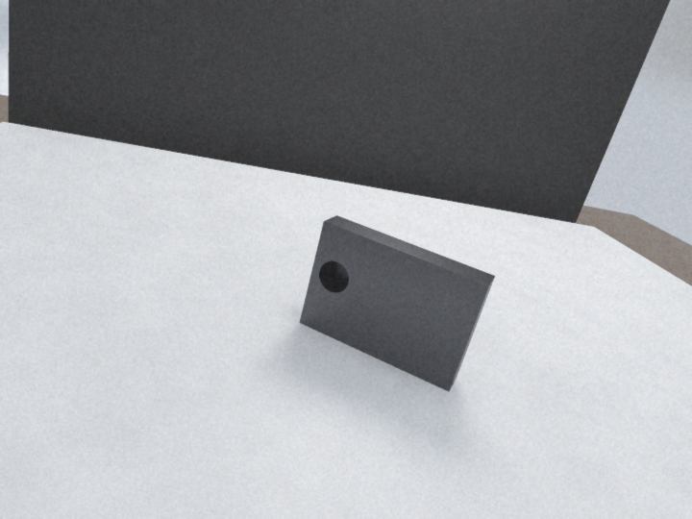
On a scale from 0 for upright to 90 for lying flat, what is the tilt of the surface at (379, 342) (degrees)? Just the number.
0
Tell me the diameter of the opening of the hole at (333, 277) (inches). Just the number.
0.9
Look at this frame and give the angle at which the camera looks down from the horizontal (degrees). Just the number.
22
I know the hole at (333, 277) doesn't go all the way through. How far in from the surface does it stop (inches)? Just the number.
0.8
